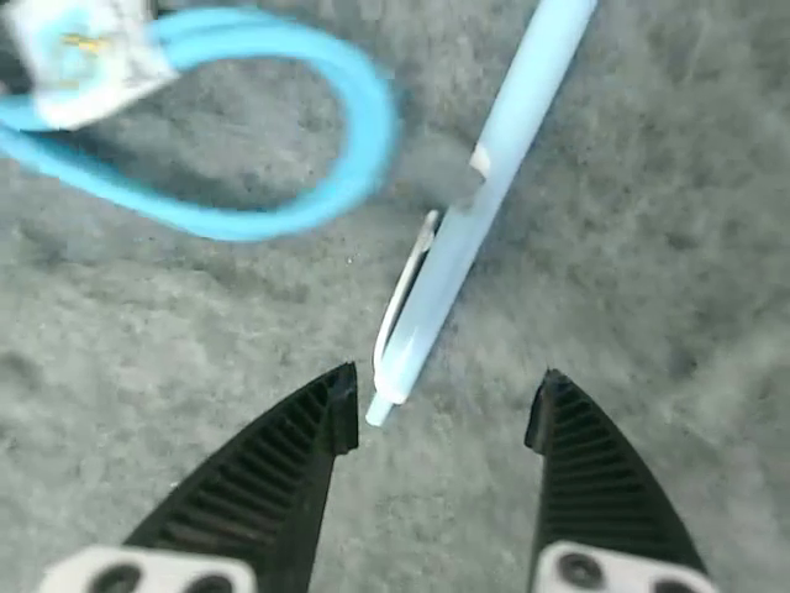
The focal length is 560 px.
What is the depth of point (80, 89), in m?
0.120
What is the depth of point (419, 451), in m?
0.160
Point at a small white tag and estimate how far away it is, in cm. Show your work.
Pixel: (91, 58)
Endpoints: (28, 70), (145, 29)
Size in the image = √((145 - 28)² + (70 - 29)²) = 124 px
True size ≈ 2.8 cm
Depth = focal length × true size / size in the image = 560 × 2.8 / 124 = 12.6 cm
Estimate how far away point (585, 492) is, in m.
0.091
